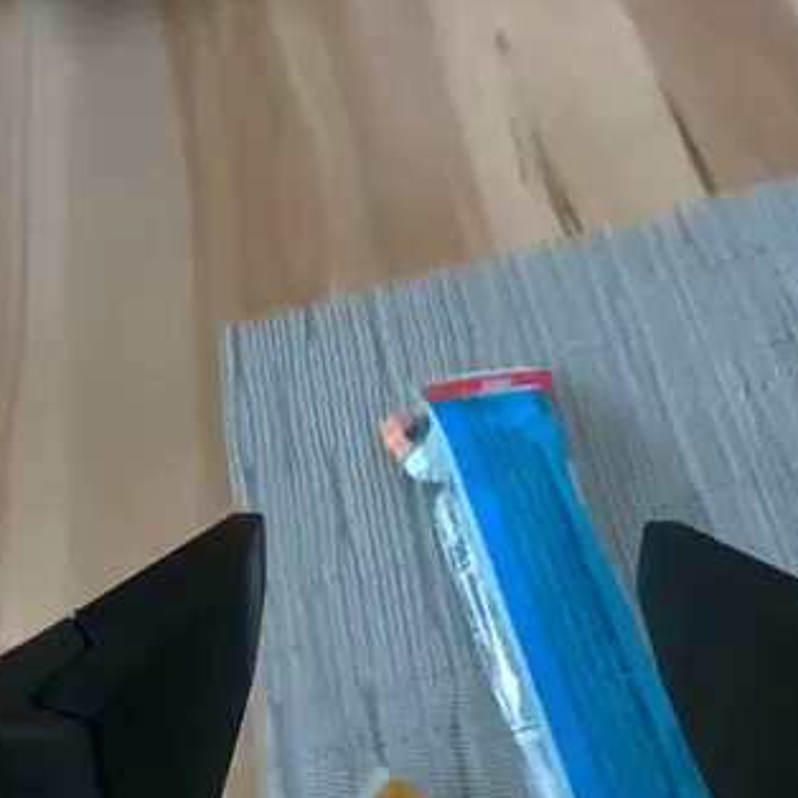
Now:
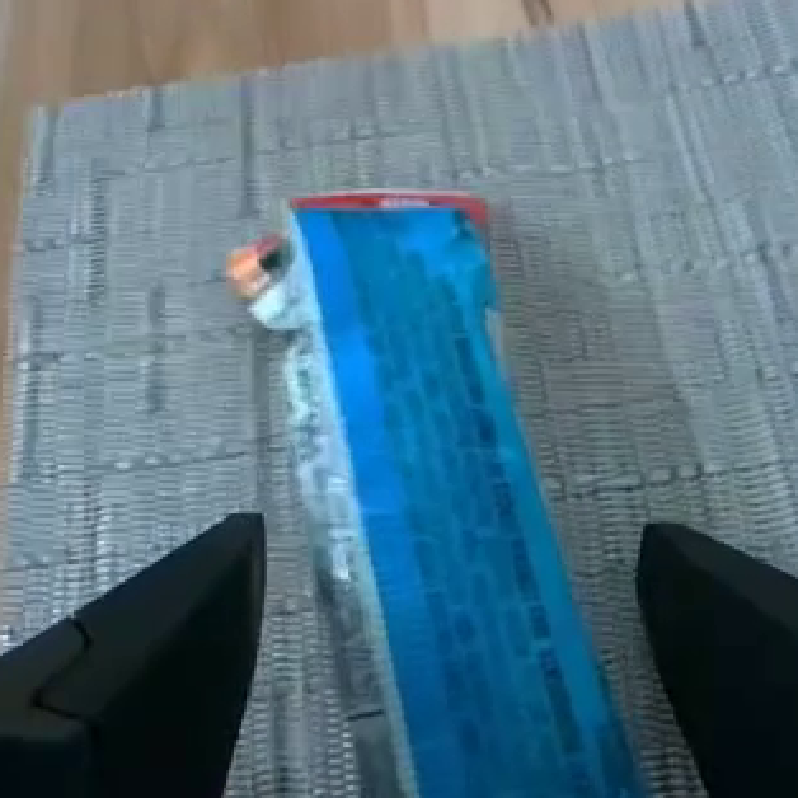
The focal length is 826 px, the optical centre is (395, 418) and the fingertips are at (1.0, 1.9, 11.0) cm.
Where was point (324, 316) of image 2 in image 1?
[461, 474]
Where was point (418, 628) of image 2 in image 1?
[550, 674]
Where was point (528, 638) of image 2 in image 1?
[617, 674]
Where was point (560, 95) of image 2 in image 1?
[593, 286]
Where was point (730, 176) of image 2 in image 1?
[719, 336]
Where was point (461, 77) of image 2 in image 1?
[521, 279]
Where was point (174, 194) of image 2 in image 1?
[331, 382]
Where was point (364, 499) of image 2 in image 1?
[505, 593]
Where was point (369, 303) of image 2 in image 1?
[489, 463]
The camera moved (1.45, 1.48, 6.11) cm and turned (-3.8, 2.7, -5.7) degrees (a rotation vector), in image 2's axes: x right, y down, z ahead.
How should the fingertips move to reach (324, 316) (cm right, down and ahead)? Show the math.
In image 1: (461, 474)
Lens distortion: small
With the camera's turn undone = (461, 474) rotated by (3.8, -2.7, 5.7) degrees = (419, 423)
Disparity in y = 423 - 316 = 107 px
Pixels from centre = 423 - 418 = 5 px
Depth = (focal length * move down - pixels from centre * move ahead) / disparity = (826 * 1.48 - 5 * 6.11) / 107 = (1222.48 - 30.55) / 107 = 1191.93 / 107 = 11.1 cm
Right of the camera = (x - centre x) * depth / focal length = (324 - 395) * 11.1 / 826 = -1.0 cm
Down from the camera = (y - centre y) * depth / focal length = (316 - 418) * 11.1 / 826 = -1.4 cm
Offset = (right, down, depth) - fingertips = (-1.0, -1.4, 11.1) - (1.0, 1.9, 11.0) = (-2.0, -3.3, 0.1) cm
If I closed now, would that point be between the fingertips? no
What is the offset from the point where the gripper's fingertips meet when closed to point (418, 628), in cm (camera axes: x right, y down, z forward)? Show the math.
In image 1: (550, 674)
Lens distortion: small
With the camera's turn undone = (550, 674) rotated by (3.8, -2.7, 5.7) degrees = (485, 625)
Disparity in x = 485 - 418 = 67 px
Pixels from centre = 485 - 395 = 90 px
Depth = (focal length * move right - pixels from centre * move ahead) / disparity = (826 * 1.45 - 90 * 6.11) / 67 = (1197.7 - 549.9) / 67 = 647.8 / 67 = 9.7 cm
Right of the camera = (x - centre x) * depth / focal length = (418 - 395) * 9.7 / 826 = 0.3 cm
Down from the camera = (y - centre y) * depth / focal length = (628 - 418) * 9.7 / 826 = 2.5 cm
Offset = (right, down, depth) - fingertips = (0.3, 2.5, 9.7) - (1.0, 1.9, 11.0) = (-0.7, 0.6, -1.3) cm
If I closed now, would that point be between the fingertips? yes
